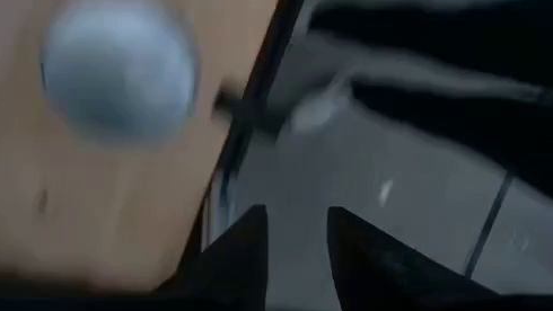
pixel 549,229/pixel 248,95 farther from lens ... Pixel 549,229.
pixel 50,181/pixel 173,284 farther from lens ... Pixel 50,181.
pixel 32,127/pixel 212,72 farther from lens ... Pixel 212,72.
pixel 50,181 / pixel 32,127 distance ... 38 mm.
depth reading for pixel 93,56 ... 167 mm.
